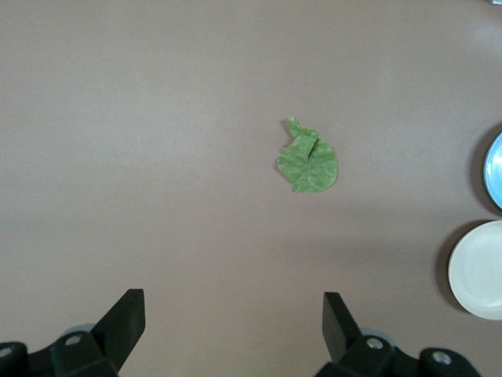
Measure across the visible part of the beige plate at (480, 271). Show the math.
Physical span ≈ 17.3 cm
Opposite edges: (474, 228), (474, 314)
Span in pixels = 314 − 228 = 86 px
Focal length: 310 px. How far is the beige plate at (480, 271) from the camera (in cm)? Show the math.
Distance from the camera = focal length × physical span / span in pixels = 310 × 17.3 / 86 = 62.4 cm
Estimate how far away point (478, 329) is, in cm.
62.5
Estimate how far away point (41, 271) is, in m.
0.62
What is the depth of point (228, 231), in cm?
61.2
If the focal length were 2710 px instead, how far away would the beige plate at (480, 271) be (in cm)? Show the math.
Distance from the camera = focal length × physical span / span in pixels = 2710 × 17.3 / 86 = 545.2 cm
